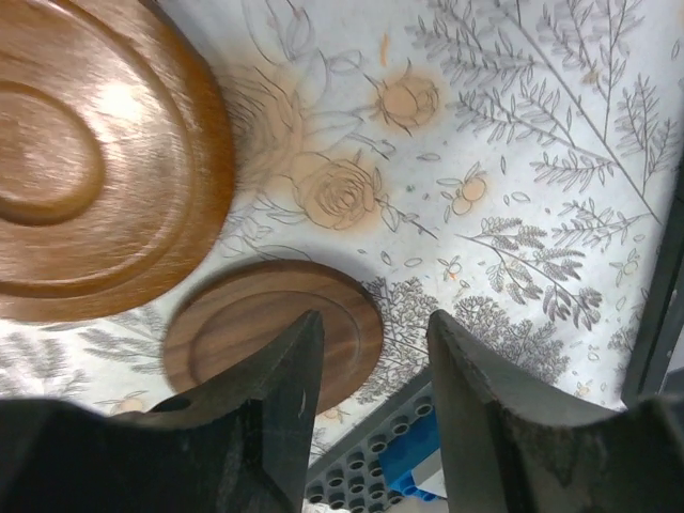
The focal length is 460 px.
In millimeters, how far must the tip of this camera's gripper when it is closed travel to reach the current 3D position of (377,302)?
48

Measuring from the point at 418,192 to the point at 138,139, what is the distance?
93 millimetres

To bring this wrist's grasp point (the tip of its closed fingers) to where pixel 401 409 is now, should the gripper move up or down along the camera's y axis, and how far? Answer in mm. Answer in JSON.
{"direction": "down", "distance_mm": 56}

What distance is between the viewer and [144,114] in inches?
5.10

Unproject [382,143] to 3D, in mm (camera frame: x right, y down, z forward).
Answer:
(14, -38, 157)

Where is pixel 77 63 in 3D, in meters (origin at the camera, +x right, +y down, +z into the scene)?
(-0.066, -0.049, 0.121)

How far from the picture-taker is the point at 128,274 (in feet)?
0.506

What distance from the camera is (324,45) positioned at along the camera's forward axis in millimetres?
136

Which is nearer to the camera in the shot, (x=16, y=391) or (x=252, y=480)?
(x=252, y=480)

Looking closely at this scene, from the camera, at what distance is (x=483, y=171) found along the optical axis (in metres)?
0.171

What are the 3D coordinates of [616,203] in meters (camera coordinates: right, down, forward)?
(0.120, -0.023, 0.192)

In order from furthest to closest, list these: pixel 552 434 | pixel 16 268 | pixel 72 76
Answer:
pixel 16 268
pixel 72 76
pixel 552 434

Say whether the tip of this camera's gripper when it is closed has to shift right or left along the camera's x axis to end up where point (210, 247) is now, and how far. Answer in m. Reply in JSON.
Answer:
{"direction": "left", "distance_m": 0.053}

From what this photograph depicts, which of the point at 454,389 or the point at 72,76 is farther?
the point at 72,76

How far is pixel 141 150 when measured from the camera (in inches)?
5.28

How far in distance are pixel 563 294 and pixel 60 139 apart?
0.688ft

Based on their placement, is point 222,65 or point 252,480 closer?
point 252,480

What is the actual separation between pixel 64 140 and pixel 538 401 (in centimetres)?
13.3

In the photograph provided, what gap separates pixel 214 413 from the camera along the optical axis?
0.225 ft

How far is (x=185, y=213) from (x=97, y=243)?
28mm

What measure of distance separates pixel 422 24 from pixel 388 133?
0.034 metres

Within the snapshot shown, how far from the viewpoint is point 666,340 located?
0.222 m

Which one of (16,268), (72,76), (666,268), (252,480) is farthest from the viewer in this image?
(666,268)

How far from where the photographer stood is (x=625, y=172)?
0.184m

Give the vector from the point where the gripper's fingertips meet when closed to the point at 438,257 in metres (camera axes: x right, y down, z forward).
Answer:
(0.029, -0.020, 0.040)

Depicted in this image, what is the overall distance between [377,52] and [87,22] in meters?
0.076

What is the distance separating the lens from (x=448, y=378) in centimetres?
10.5
